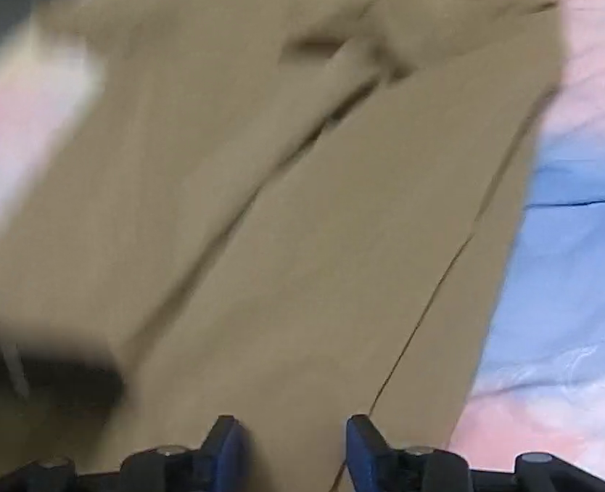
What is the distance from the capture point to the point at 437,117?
0.850 ft

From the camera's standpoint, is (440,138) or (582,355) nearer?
(582,355)

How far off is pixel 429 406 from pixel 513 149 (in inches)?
5.90

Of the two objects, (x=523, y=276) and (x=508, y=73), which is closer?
(x=523, y=276)

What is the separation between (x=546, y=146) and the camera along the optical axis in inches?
10.10

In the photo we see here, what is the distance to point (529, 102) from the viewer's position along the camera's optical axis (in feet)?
0.910

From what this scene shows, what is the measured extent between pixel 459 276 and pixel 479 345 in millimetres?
26

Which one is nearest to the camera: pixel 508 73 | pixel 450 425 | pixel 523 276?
pixel 450 425

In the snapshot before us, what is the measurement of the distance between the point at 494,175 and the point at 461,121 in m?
0.043

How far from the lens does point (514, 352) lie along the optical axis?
18.1cm

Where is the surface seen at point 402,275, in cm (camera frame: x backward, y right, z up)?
(-19.0, 3.6, -1.0)

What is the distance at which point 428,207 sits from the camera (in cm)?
21.1

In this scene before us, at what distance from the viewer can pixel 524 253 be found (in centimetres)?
21.1

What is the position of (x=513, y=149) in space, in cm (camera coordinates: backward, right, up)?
(-25.0, 10.4, 4.9)

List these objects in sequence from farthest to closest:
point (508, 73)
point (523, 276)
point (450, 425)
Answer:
point (508, 73) → point (523, 276) → point (450, 425)

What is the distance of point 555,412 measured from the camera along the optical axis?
16.4 cm

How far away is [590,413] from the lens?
16.1cm

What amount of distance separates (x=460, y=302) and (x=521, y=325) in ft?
0.090

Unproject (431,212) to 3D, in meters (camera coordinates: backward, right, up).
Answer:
(-0.209, 0.051, 0.014)

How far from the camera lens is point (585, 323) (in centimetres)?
18.5

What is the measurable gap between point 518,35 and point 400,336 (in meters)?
0.270

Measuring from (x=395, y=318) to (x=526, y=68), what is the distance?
215 millimetres
